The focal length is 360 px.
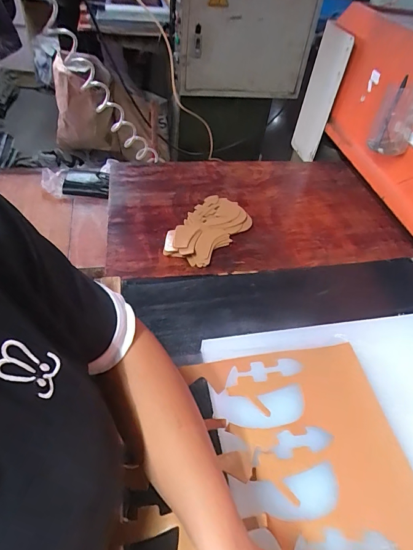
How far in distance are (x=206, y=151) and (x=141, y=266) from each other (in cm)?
158.7

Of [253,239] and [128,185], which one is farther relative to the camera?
[128,185]

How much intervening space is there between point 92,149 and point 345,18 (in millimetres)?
1947

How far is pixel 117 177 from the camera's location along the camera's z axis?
0.88m

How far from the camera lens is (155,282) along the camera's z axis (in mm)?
646

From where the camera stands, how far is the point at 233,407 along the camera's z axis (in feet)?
1.56

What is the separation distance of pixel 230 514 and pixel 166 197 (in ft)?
2.22

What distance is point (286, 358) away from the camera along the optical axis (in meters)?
0.53

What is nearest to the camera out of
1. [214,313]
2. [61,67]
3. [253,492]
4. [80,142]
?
[253,492]

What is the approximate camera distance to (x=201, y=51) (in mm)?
1606

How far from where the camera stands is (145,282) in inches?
25.27

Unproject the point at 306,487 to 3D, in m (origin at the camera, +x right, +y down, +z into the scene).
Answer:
(0.114, 0.241, 0.411)

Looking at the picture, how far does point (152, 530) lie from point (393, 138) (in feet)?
2.45

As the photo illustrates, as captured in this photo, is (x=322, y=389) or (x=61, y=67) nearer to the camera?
(x=322, y=389)

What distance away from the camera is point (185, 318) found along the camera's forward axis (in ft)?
1.96

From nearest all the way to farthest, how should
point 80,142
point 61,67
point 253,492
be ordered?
point 253,492 → point 61,67 → point 80,142

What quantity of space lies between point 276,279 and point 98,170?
32.88 inches

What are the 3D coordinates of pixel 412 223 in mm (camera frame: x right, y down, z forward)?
(394, -100, 692)

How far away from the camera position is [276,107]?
1.94 metres

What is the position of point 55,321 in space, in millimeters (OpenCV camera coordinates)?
(-108, 33, 256)

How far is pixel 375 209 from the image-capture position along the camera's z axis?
870 millimetres

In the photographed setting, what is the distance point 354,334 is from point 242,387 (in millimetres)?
225

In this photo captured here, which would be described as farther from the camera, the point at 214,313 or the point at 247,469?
the point at 214,313
